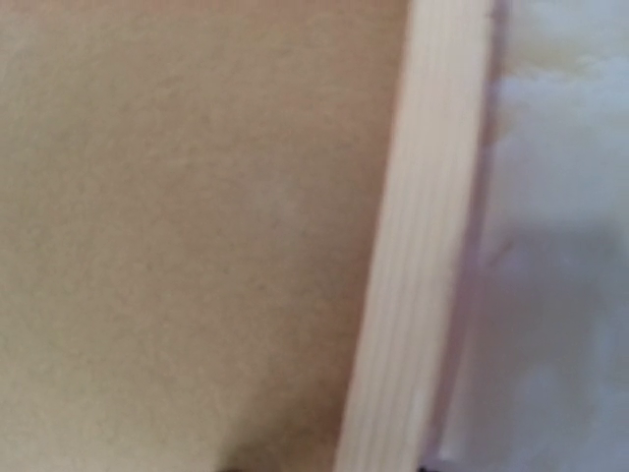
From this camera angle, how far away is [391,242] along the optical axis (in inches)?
3.89

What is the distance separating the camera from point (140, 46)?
0.114m

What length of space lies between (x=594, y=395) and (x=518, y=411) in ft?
0.054

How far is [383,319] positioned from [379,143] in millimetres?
36

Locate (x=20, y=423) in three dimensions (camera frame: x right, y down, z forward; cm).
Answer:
(-7.1, 4.6, 10.8)

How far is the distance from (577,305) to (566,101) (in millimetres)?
42

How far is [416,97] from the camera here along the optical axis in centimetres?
10.0

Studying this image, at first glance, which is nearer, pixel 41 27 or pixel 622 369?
pixel 622 369

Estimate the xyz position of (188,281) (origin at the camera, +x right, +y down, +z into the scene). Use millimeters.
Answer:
(-26, 10, 105)

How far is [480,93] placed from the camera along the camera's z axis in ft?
0.320

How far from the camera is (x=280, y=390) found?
10.0 cm

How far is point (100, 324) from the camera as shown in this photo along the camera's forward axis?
0.106 m

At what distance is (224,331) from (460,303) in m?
0.048

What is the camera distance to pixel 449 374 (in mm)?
96

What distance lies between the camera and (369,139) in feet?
0.334

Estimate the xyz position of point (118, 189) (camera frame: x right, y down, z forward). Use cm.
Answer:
(-4.3, -1.1, 10.9)

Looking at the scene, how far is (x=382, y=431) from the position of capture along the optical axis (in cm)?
9.7

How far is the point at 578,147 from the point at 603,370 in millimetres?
46

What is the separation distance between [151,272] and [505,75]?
0.282 ft
